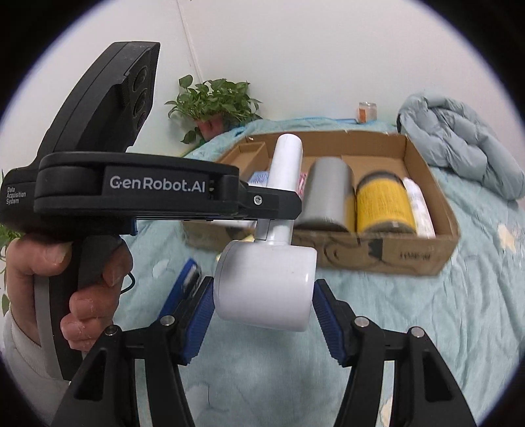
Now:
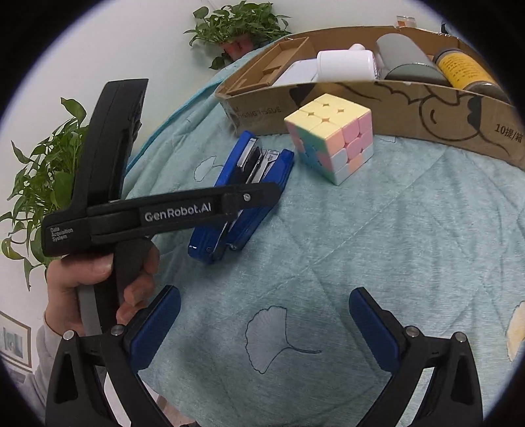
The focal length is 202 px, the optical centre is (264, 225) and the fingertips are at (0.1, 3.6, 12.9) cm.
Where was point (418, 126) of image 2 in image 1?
[324, 260]
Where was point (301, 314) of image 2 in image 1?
[217, 389]
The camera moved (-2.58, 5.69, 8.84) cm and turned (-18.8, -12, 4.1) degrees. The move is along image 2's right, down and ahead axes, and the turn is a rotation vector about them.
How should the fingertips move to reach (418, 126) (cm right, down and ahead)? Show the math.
Match in image 1: (324, 260)
Lens distortion: too large to triangulate
Depth by eye ≈ 13.8 cm
Right of the camera ≈ 15.3 cm
Down from the camera ≈ -9.8 cm
From the fingertips = (right, down, depth) − fingertips = (15.3, -9.8, 13.8) − (0.1, 3.6, 12.9) = (15.2, -13.4, 0.9) cm
Between the fingers? no
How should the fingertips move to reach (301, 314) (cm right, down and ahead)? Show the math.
Match in image 1: (217, 389)
Lens distortion: too large to triangulate
Depth by eye ≈ 13.0 cm
Right of the camera ≈ 2.6 cm
Down from the camera ≈ 6.2 cm
From the fingertips = (right, down, depth) − fingertips = (2.6, 6.2, 13.0) − (0.1, 3.6, 12.9) = (2.5, 2.6, 0.1) cm
Between the fingers? no
